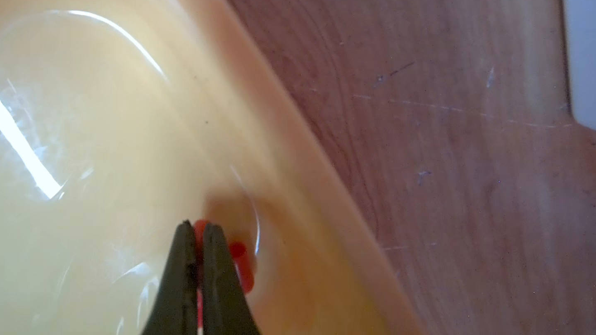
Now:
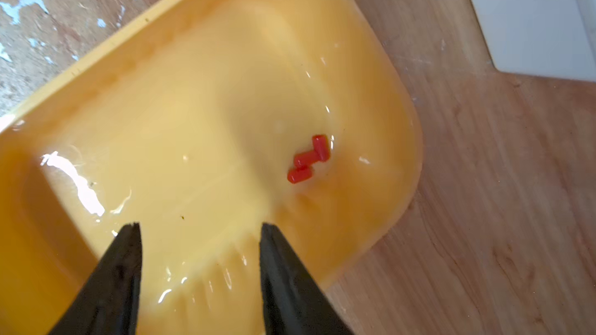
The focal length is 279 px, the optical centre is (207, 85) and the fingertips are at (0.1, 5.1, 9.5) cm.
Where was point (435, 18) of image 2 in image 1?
[486, 27]
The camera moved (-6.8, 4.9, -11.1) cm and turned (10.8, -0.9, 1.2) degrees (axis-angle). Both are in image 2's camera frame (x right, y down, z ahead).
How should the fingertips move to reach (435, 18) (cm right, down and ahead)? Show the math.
In image 1: (486, 27)
Lens distortion: small
Without the rotation = (486, 27) rotated by (-10.8, 0.9, -1.2) degrees = (488, 74)
Disparity in y = 74 − 18 = 56 px
Pixels from centre = 74 − 85 = -11 px
Depth = (focal length × move down − pixels from centre × move ahead) ÷ disparity = (279 × 4.9 − (-11) × (-11.1)) ÷ 56 = (1367.1 − 122.1) ÷ 56 = 1245 ÷ 56 = 22.2 cm
Right of the camera ≈ 18.2 cm
Down from the camera ≈ -5.0 cm
From the fingertips = (right, down, depth) − fingertips = (18.2, -5.0, 22.2) − (0.1, 5.1, 9.5) = (18.1, -10.1, 12.7) cm
Is that point where the fingertips would close? no
